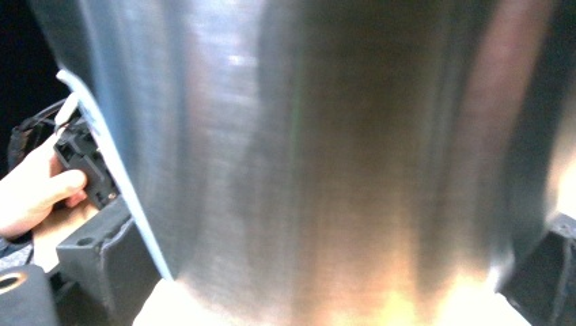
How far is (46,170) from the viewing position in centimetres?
27.6

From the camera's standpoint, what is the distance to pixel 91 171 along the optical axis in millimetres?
283

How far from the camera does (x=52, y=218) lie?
1.045 feet

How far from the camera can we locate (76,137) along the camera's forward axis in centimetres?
27.5

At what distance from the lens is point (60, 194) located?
0.896 feet

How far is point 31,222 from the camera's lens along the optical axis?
28.3 cm

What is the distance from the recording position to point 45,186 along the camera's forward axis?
0.268m

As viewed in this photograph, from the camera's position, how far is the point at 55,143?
10.72 inches

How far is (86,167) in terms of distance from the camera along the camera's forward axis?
0.922 ft
